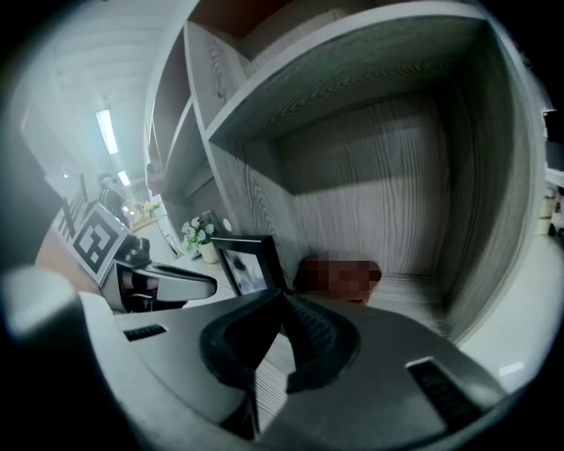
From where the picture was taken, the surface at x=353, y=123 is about 6 inches away.
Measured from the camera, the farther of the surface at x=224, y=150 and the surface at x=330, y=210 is the surface at x=330, y=210.
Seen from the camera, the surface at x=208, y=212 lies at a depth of 19 inches.
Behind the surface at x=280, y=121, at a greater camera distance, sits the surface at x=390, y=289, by 1 inch.
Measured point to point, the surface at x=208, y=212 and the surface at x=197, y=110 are 17 inches apart.
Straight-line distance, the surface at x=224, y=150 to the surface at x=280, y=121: 3 inches.
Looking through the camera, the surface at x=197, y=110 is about 4 inches away.
